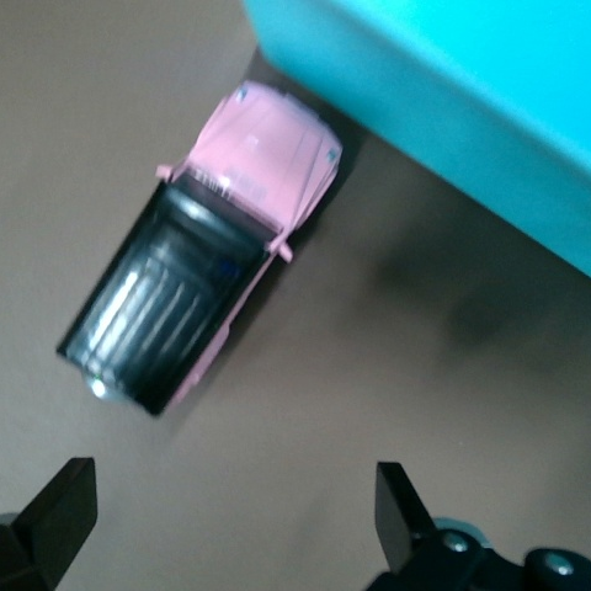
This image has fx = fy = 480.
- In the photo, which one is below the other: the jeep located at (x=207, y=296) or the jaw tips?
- the jaw tips
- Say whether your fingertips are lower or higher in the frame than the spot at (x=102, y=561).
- higher
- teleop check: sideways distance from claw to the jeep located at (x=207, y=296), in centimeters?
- left by 0.7 centimeters
